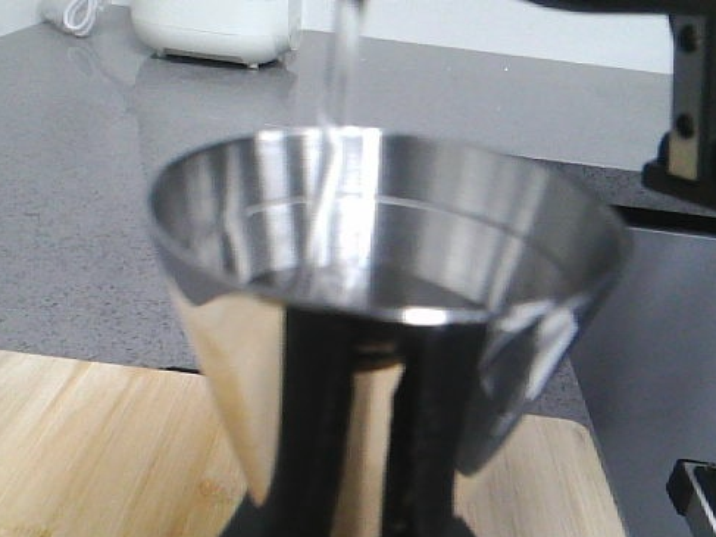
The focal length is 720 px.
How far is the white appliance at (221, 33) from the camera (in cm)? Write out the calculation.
True span ~ 21.2 cm
Edges: (137, 33), (299, 33)
Apparent span = 299 - 137 = 162 px
Distance from the camera = focal length * true span / apparent span = 720 * 21.2 / 162 = 94.2 cm
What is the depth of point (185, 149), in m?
0.654
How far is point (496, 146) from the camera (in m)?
0.777
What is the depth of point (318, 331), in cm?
6.2
